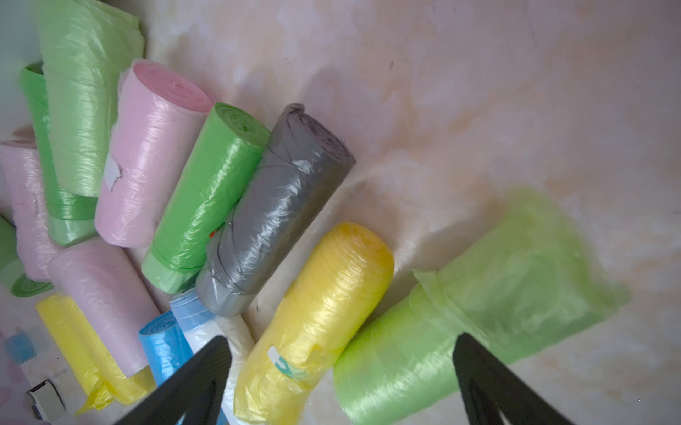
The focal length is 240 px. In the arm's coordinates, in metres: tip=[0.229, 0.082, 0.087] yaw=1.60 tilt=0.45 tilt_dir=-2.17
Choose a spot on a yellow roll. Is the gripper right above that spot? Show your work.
Yellow roll: pixel (316, 316)
Going straight down, the gripper lands at: (363, 300)
Offset right in the picture ≈ -0.025 m
Offset up in the picture ≈ -0.012 m
Picture right, in the arm's axes = (cos(yaw), sin(yaw)) = (cos(1.60), sin(1.60)) = (-0.029, 1.000)
Picture up, in the arm's axes = (-sin(yaw), cos(yaw)) = (-1.000, -0.029)
Move = offset right × picture right + offset up × picture up = -0.025 × (-0.029, 1.000) + (-0.012) × (-1.000, -0.029) = (0.013, -0.025) m
Target = tip + move = (0.229, 0.082) + (0.013, -0.025) = (0.242, 0.057) m
Length of the move = √(0.013² + (-0.025)²) = 0.028 m
Lined up (within 0.02 m)? 0.028 ≥ 0.02, so no
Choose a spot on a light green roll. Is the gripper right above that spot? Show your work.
Light green roll: pixel (479, 316)
Going straight down, the gripper lands at: (363, 300)
Offset right in the picture ≈ 0.054 m
Offset up in the picture ≈ 0.006 m (measured parallel to the ground, though from here the point appears below the landing spot)
Picture right, in the arm's axes = (cos(yaw), sin(yaw)) = (cos(1.60), sin(1.60)) = (-0.029, 1.000)
Picture up, in the arm's axes = (-sin(yaw), cos(yaw)) = (-1.000, -0.029)
Move = offset right × picture right + offset up × picture up = 0.054 × (-0.029, 1.000) + 0.006 × (-1.000, -0.029) = (-0.008, 0.054) m
Target = tip + move = (0.229, 0.082) + (-0.008, 0.054) = (0.221, 0.136) m
Length of the move = √((-0.008)² + 0.054²) = 0.055 m
Lined up (within 0.02 m)? 0.055 ≥ 0.02, so no
